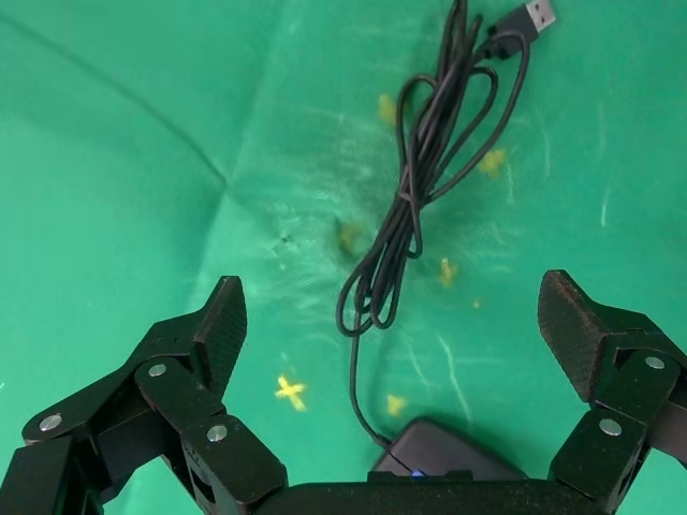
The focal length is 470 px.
Estimate the camera's range to the spot at pixel (446,456). about 25.1cm
What's the z-distance of the spot at pixel (345,234) from the camera? about 22.2cm
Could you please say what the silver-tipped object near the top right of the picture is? It is a USB plug.
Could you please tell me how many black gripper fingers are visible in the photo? There are two black gripper fingers visible.
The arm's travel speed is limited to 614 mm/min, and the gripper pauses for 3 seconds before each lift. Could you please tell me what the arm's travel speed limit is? The arm's travel speed limit is 614 mm/min.
what is distance of the spot at pixel (28,468) to the camera about 7.7cm
What is the depth value of the spot at pixel (378,236)? about 21.9cm
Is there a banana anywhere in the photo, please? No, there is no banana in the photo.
